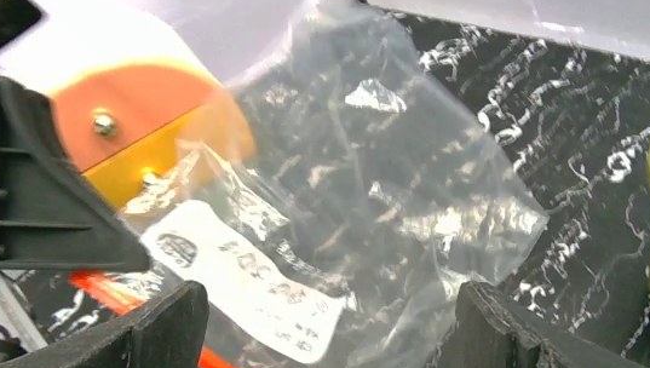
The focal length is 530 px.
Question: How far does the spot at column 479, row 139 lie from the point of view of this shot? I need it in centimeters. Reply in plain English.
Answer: The z-distance from the camera to the spot at column 479, row 139 is 63.0cm.

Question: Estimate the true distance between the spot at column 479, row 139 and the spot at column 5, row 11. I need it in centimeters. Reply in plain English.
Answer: The spot at column 5, row 11 lies at a distance from the spot at column 479, row 139 of about 49.1cm.

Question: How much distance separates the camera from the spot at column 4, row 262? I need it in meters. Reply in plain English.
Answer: The spot at column 4, row 262 is at a depth of 0.280m.

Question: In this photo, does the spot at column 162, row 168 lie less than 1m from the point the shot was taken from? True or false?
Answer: True.

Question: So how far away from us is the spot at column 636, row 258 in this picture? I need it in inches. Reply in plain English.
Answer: The distance between the lens and the spot at column 636, row 258 is 18.1in.

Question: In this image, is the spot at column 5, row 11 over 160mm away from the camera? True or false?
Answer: True.

